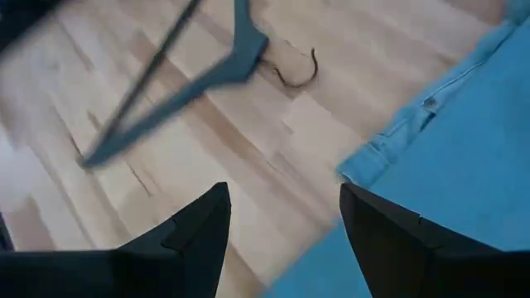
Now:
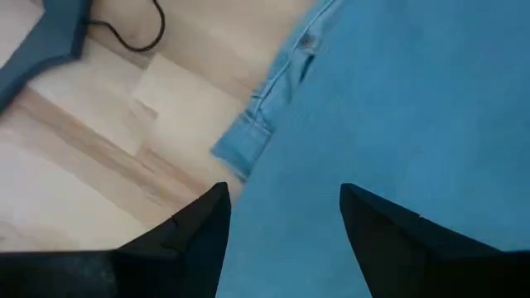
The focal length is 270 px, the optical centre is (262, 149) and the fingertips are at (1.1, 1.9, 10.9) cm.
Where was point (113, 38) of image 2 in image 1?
[274, 75]
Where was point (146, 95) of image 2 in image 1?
[288, 118]
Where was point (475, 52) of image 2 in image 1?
out of view
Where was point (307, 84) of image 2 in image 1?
[427, 132]
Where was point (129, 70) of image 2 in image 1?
[281, 99]
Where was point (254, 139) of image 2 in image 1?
[375, 165]
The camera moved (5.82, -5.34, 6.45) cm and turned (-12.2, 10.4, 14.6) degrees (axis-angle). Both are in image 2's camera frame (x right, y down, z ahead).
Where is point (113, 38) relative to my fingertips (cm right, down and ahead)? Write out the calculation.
Same point in image 1: (274, 75)
Lens distortion: small
With the camera's turn undone = (274, 75) rotated by (12.2, -10.4, -14.6) degrees = (195, 13)
Disparity in x = 195 - 113 = 82 px
Pixels from centre = 195 - 262 = -67 px
Depth = (focal length * move right - pixels from centre * move ahead) / disparity = (270 * 5.82 - (-67) * 6.45) / 82 = (1571.4 - (-432.15)) / 82 = 2003.55 / 82 = 24.4 cm
Right of the camera ≈ -13.7 cm
Down from the camera ≈ -10.2 cm
From the fingertips = (right, down, depth) - fingertips = (-13.7, -10.2, 24.4) - (1.1, 1.9, 10.9) = (-14.8, -12.1, 13.5) cm
Is that point where the fingertips would close? no
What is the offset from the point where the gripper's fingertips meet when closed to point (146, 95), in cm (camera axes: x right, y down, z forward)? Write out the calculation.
Same point in image 1: (288, 118)
Lens distortion: small
With the camera's turn undone = (288, 118) rotated by (12.2, -10.4, -14.6) degrees = (223, 58)
Disparity in x = 223 - 146 = 77 px
Pixels from centre = 223 - 262 = -39 px
Depth = (focal length * move right - pixels from centre * move ahead) / disparity = (270 * 5.82 - (-39) * 6.45) / 77 = (1571.4 - (-251.55)) / 77 = 1822.95 / 77 = 23.7 cm
Right of the camera = (x - centre x) * depth / focal length = (146 - 262) * 23.7 / 270 = -10.2 cm
Down from the camera = (y - centre y) * depth / focal length = (95 - 149) * 23.7 / 270 = -4.7 cm
From the fingertips = (right, down, depth) - fingertips = (-10.2, -4.7, 23.7) - (1.1, 1.9, 10.9) = (-11.3, -6.6, 12.8) cm
Is that point where the fingertips would close? no
